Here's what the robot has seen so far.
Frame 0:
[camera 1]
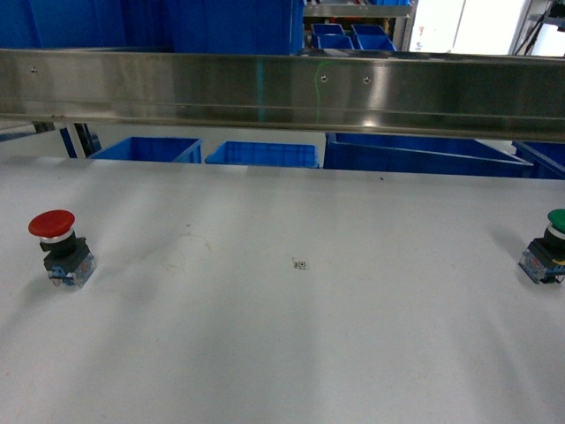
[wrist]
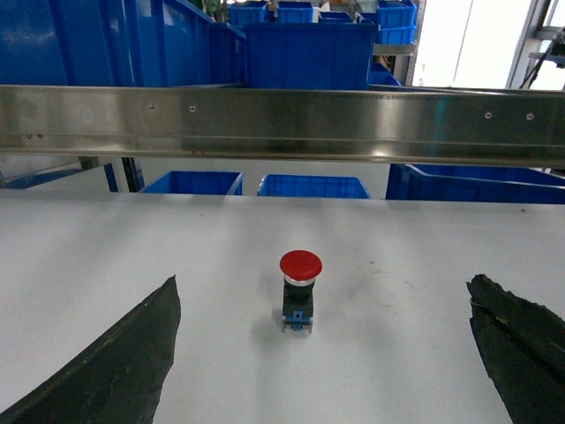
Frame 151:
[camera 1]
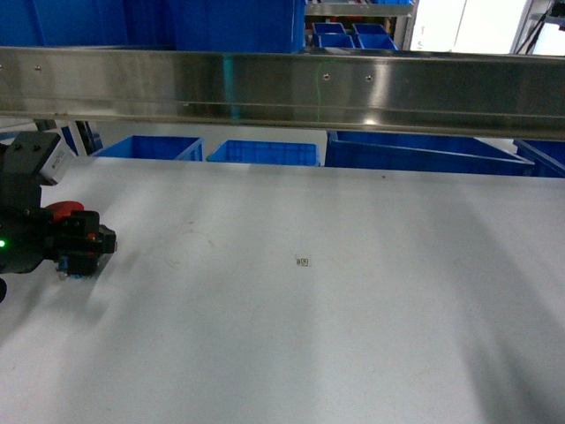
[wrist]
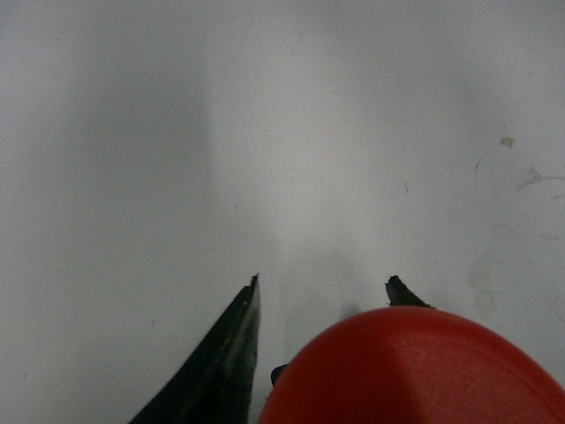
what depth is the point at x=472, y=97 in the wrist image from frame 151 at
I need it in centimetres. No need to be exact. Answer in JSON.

{"result_cm": 14}

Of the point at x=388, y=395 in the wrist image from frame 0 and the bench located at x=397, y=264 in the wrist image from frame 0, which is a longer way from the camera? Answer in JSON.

{"result": "bench located at x=397, y=264 in the wrist image from frame 0"}

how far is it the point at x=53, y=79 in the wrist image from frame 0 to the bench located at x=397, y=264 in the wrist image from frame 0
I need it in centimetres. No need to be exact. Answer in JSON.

{"result_cm": 54}

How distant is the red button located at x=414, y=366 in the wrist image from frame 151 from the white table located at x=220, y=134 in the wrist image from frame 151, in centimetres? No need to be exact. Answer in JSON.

{"result_cm": 10}

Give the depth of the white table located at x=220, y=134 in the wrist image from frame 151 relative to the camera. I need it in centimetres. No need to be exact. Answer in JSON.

{"result_cm": 13}

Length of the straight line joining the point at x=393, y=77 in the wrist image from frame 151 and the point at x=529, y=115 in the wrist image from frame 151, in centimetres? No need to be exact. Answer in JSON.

{"result_cm": 6}

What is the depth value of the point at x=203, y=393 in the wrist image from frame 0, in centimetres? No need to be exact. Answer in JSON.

{"result_cm": 29}

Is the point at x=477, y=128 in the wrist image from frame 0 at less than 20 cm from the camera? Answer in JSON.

{"result": false}

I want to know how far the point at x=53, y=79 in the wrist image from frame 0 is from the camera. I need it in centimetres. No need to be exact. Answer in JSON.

{"result_cm": 50}

